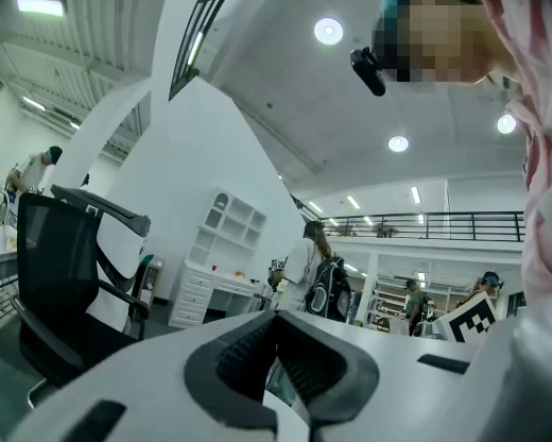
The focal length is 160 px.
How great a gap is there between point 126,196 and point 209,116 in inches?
69.44

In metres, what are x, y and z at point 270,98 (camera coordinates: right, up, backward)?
(-0.178, 4.141, -4.709)

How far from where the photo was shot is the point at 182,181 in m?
2.045

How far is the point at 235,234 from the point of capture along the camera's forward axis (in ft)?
7.854

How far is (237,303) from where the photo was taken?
224.5 centimetres

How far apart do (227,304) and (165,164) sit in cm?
236.3

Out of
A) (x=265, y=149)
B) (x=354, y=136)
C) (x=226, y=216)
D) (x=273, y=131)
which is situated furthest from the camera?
(x=265, y=149)

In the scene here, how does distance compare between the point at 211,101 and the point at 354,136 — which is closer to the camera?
the point at 211,101

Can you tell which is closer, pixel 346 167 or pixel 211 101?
pixel 211 101

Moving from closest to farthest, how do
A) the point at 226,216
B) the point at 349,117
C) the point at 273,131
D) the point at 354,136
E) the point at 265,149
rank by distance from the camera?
the point at 226,216
the point at 349,117
the point at 354,136
the point at 273,131
the point at 265,149

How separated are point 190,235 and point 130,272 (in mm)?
1360

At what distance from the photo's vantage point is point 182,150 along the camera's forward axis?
80.62 inches

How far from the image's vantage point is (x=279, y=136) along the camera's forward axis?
6.046 metres

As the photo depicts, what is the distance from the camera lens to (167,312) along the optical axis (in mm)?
1630

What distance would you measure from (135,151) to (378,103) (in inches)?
223.36

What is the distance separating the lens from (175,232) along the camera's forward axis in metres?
1.972

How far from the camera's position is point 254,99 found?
4.869 m

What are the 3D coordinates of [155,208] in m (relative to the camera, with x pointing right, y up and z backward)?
(-1.591, 0.183, -1.823)

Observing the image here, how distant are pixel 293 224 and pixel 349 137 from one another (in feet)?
13.571

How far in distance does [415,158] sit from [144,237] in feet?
22.861

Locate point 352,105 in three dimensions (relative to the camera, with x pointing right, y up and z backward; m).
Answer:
(2.285, 3.467, -3.999)

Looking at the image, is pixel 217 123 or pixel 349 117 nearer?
pixel 217 123

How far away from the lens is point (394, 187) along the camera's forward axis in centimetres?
552.5
